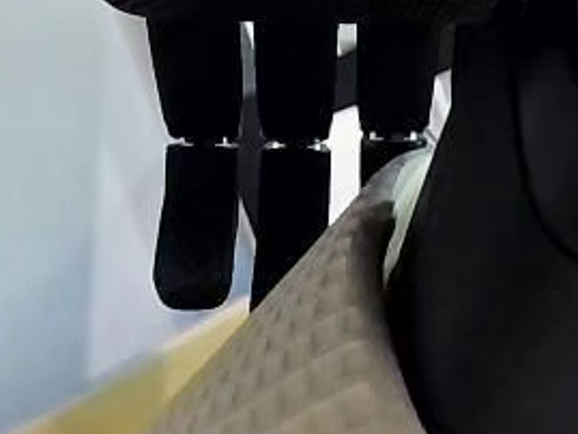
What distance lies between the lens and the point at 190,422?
0.087 metres

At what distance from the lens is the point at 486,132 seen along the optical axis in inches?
2.42

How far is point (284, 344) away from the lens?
0.272ft

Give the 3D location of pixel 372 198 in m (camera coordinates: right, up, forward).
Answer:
(0.013, 0.003, 0.097)

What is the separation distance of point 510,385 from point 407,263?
1.7cm

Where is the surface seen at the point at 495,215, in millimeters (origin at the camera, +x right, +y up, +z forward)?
(20, 0, 63)

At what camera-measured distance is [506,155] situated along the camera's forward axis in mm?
60

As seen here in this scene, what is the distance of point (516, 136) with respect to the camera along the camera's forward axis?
5.8 cm

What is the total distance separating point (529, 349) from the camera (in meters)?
0.066

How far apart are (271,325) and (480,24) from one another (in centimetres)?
4.6

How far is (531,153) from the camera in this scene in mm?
57

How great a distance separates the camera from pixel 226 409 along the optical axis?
0.084 m

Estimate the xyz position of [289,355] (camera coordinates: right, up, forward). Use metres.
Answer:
(0.000, -0.016, 0.082)

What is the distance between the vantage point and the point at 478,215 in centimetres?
6.4
